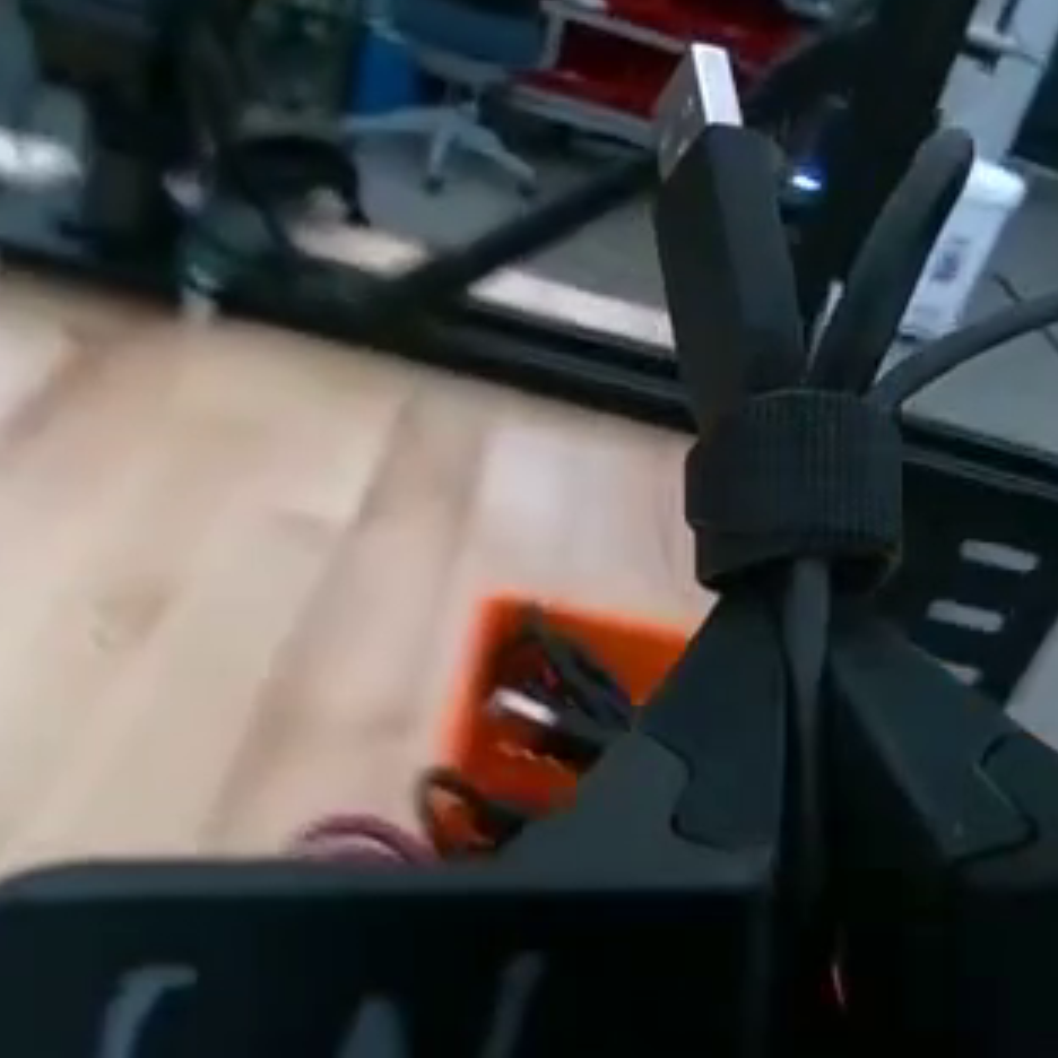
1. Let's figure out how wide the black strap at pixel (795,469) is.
around 2.1 cm
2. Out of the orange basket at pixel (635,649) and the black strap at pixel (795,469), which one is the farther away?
the orange basket
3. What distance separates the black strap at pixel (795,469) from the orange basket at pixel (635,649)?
around 22.7 cm
